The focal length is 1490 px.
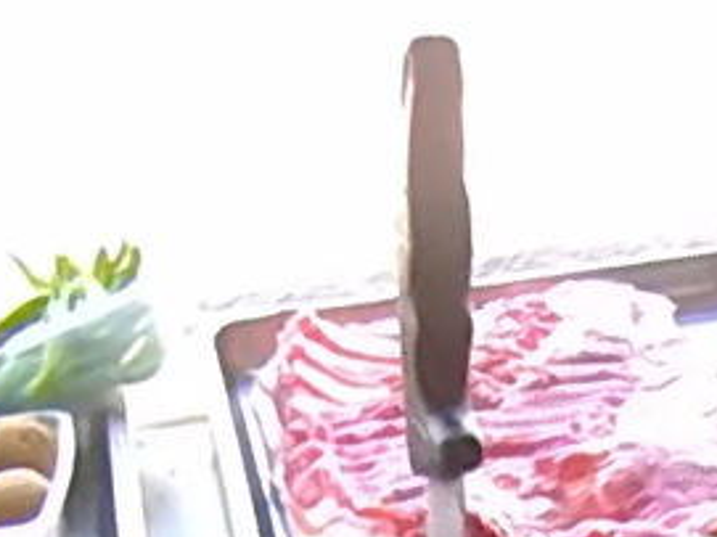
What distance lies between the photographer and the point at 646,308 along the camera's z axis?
106.4cm

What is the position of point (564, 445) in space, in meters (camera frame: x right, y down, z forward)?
(0.126, 0.108, 0.899)

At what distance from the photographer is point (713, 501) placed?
33.31 inches

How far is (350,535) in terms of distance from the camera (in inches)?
32.93

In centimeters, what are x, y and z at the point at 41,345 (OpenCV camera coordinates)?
(-20.2, 5.0, 96.3)

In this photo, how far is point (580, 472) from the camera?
0.880m

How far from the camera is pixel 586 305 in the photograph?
105.5 cm

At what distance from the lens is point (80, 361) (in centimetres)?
96.8

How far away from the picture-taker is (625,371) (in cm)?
96.3

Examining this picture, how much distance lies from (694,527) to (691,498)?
0.075 ft

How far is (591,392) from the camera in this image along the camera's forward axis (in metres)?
0.942

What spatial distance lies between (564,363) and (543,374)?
0.021 metres

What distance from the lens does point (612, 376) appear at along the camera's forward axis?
0.958 metres

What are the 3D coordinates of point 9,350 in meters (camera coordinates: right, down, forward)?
(-0.220, 0.053, 0.956)
